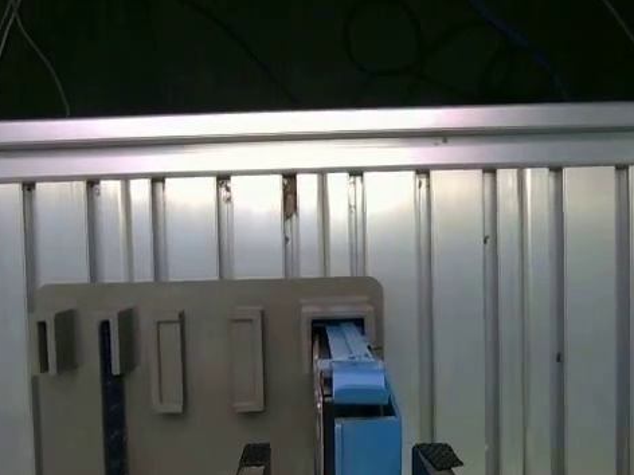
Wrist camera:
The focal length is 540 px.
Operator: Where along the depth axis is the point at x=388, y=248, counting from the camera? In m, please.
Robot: approximately 0.32 m
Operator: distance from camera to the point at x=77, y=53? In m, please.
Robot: approximately 1.17 m
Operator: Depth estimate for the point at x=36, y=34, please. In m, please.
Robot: approximately 1.17 m
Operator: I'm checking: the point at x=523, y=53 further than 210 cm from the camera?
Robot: no
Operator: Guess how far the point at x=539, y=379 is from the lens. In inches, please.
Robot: approximately 13 in
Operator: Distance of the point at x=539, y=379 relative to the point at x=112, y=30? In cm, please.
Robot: approximately 116 cm
